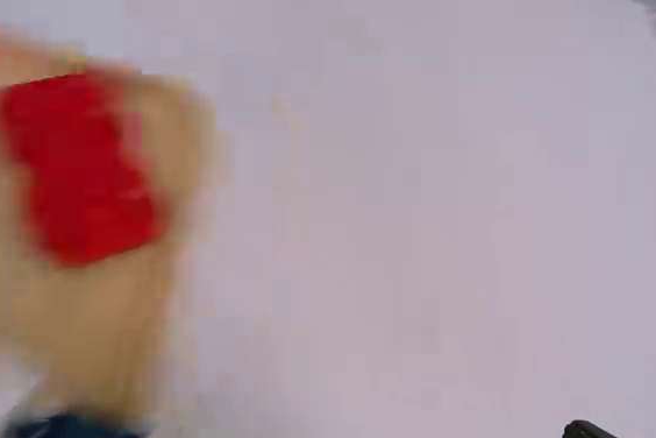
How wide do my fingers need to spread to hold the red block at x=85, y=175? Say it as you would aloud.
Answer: Two inches
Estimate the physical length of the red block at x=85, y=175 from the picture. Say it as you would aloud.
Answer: Four inches
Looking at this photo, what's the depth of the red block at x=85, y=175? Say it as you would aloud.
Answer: Nine inches
